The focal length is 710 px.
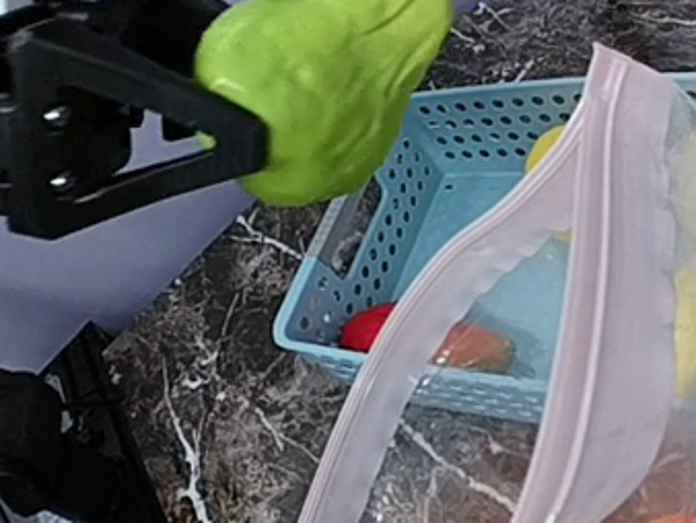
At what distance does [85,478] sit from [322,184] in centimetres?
38.9

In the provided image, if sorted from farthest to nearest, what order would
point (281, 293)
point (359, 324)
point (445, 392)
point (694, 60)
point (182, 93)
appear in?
point (281, 293) → point (694, 60) → point (359, 324) → point (445, 392) → point (182, 93)

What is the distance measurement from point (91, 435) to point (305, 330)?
0.907 feet

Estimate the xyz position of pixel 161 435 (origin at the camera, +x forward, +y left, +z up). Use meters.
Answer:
(0.553, 0.154, -0.140)

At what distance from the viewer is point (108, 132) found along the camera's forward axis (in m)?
0.213

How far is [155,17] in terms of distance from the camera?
25.5cm

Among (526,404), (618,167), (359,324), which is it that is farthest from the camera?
(359,324)

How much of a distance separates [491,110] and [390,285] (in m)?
0.142

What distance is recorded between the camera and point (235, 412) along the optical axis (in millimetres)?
525

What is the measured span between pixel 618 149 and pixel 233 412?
1.498 feet

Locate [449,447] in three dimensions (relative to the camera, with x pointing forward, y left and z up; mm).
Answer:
(387, -56, -106)

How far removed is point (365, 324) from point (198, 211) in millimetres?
327

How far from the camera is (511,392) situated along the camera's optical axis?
1.178 ft

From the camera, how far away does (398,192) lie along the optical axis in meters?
0.510

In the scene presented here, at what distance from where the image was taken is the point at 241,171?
0.198m

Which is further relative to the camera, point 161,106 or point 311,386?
point 311,386

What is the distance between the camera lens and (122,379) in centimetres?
62.3

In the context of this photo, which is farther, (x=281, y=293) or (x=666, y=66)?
(x=281, y=293)

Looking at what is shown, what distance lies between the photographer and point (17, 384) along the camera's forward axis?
1.520 feet

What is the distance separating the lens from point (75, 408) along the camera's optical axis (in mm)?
621

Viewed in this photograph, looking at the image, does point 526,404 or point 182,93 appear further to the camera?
point 526,404

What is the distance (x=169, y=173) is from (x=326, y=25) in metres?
0.061

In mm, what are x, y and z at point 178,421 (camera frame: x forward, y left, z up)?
(553, 139, -128)
